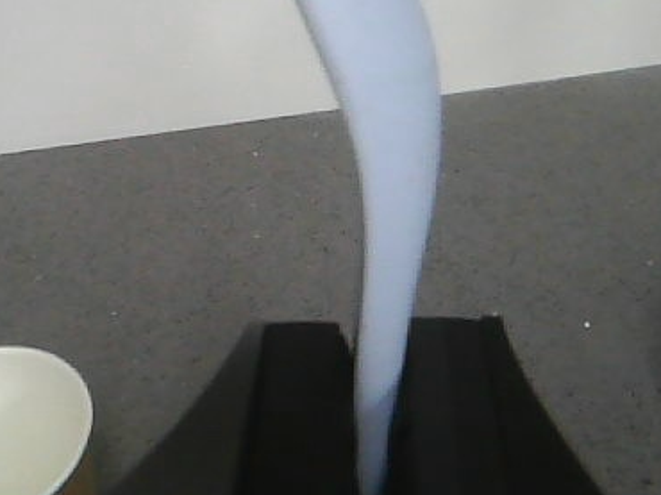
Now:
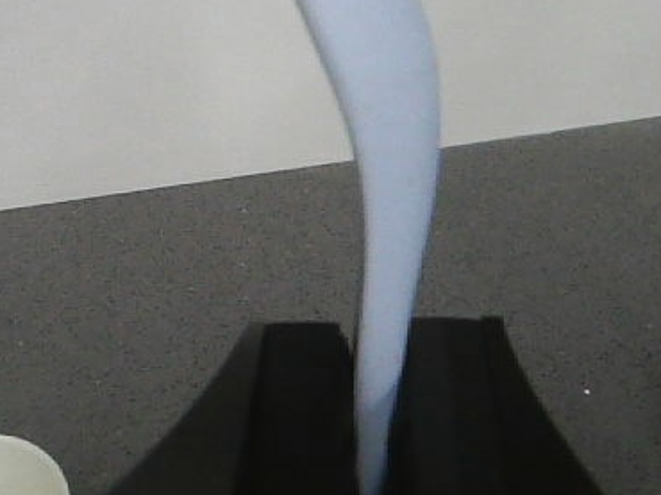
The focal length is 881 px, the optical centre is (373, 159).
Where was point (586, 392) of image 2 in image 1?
[586, 325]
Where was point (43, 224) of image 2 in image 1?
[58, 165]
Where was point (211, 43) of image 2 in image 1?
out of view
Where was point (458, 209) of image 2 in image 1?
[464, 153]
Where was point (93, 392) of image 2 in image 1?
[110, 322]
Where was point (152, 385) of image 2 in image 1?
[167, 316]
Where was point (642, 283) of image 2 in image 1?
[644, 223]
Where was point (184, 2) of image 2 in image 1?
out of view
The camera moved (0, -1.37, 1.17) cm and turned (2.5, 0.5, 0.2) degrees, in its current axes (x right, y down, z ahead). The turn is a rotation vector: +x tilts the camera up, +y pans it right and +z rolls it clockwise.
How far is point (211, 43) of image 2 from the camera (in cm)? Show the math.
In image 1: out of view, so can't triangulate
Estimated depth ≈ 67.3 cm
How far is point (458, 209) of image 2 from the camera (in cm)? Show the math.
In image 1: (464, 153)
Lens distortion: small
Without the rotation = (464, 153) rotated by (-2.5, -0.5, -0.2) degrees = (456, 191)
Parallax in y = 191 - 209 = -18 px
Pixels from centre = 191 - 159 = 32 px
Depth = (focal length * move down - pixels from centre * move ahead) / parallax = (881 * (-1.37) - 32 * 1.17) / (-18) = (-1206.97 - 37.44) / (-18) = -1244.41 / (-18) = 69.1 cm
